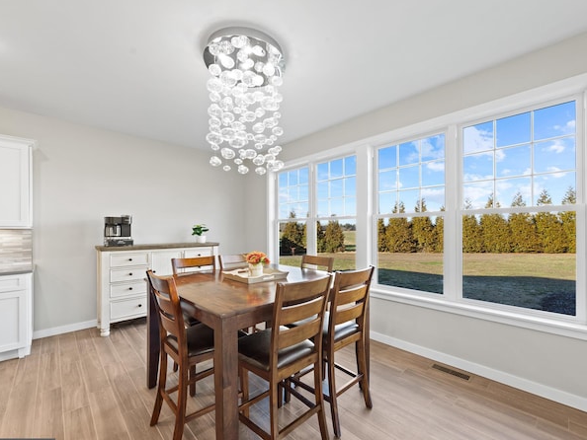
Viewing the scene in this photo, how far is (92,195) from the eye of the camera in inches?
146

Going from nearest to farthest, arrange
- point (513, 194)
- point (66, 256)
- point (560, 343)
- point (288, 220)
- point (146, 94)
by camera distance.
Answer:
point (560, 343)
point (513, 194)
point (146, 94)
point (66, 256)
point (288, 220)

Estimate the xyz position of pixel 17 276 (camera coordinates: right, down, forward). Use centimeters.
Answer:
(-279, 58, 276)

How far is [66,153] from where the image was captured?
3536 millimetres

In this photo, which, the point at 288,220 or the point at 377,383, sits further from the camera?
the point at 288,220

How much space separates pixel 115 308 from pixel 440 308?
3781 millimetres

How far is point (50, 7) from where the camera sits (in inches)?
69.5

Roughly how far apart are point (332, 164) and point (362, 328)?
2524mm

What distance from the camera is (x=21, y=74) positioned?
2485 mm

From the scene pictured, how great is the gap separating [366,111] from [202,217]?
10.2ft

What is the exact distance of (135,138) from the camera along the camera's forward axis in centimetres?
409

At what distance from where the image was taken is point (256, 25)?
192cm

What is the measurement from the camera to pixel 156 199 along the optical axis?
4.26 meters

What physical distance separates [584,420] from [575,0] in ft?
9.02

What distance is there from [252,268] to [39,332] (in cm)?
307

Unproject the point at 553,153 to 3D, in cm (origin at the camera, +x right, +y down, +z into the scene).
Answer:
(213, -54, 224)

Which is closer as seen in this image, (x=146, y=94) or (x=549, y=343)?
(x=549, y=343)

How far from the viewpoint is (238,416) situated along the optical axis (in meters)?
1.44

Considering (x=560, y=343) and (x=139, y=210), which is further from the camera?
(x=139, y=210)

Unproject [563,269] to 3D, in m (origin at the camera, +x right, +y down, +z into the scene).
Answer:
(2.19, 0.41, 2.19)

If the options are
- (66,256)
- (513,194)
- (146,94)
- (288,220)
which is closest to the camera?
(513,194)

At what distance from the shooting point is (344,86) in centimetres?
272

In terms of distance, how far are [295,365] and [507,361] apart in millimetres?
1944
